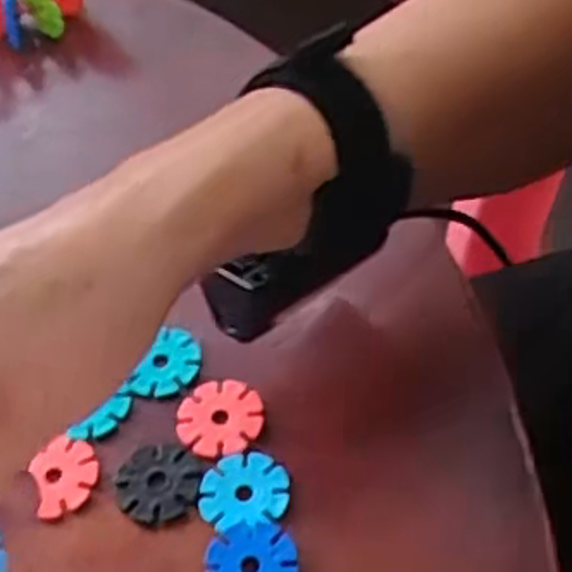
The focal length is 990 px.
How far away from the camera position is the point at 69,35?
527mm

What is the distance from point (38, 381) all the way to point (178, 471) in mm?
112

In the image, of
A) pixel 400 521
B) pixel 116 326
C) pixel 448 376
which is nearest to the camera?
pixel 116 326

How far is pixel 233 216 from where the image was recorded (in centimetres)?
27.7

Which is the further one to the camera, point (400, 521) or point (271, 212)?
point (400, 521)

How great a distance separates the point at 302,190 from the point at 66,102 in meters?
0.262

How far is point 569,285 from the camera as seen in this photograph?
460mm

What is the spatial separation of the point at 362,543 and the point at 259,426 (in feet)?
0.196

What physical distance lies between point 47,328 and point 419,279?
0.192 meters

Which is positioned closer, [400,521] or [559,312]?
[400,521]

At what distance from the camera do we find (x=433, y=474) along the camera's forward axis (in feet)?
1.174

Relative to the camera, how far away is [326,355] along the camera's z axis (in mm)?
395

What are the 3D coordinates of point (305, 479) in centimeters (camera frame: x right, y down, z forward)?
(0.7, 7.1, 35.9)

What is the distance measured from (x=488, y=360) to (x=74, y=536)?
6.72 inches

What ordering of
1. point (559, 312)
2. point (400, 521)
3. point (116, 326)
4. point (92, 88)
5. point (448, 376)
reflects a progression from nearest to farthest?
point (116, 326) → point (400, 521) → point (448, 376) → point (559, 312) → point (92, 88)

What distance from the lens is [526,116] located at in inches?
12.69

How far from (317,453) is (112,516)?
0.255 feet

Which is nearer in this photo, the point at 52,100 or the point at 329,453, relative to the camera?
the point at 329,453

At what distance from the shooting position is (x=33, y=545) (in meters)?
0.355

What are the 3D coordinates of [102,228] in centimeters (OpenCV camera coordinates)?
(-4.9, -1.5, 26.6)

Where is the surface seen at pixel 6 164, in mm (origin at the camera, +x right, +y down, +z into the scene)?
(-168, -73, 605)

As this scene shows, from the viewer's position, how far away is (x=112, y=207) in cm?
27.1

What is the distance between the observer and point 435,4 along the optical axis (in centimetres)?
32.4
